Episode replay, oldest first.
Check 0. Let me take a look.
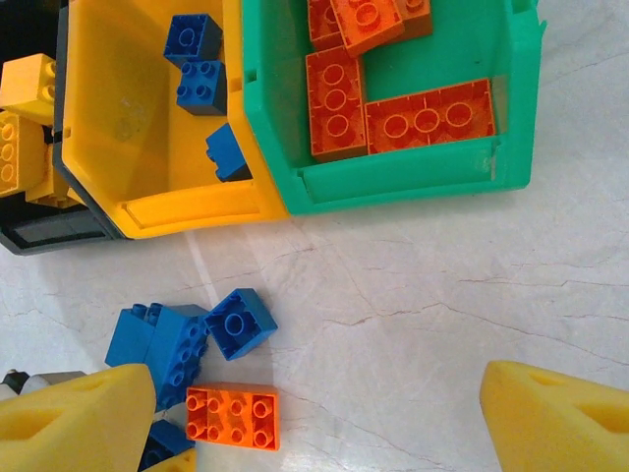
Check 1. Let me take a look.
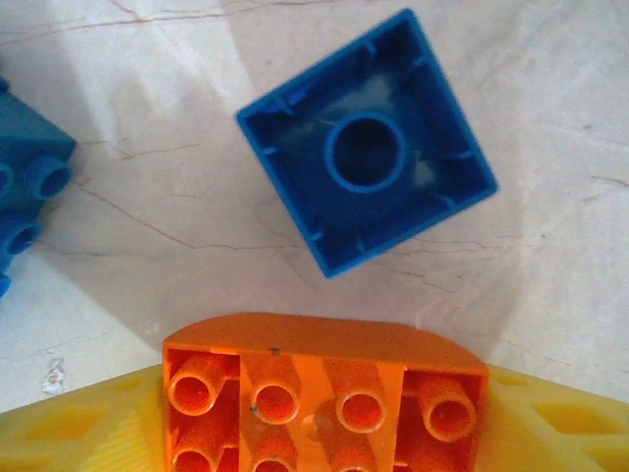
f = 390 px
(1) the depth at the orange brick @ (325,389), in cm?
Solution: About 7.5 cm.
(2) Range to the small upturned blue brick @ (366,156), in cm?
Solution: About 8.4 cm.
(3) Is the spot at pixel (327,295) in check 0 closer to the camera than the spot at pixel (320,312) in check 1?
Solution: No.
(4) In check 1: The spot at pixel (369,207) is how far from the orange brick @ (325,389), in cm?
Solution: About 3.9 cm.
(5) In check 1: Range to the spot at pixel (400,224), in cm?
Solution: About 7.0 cm.
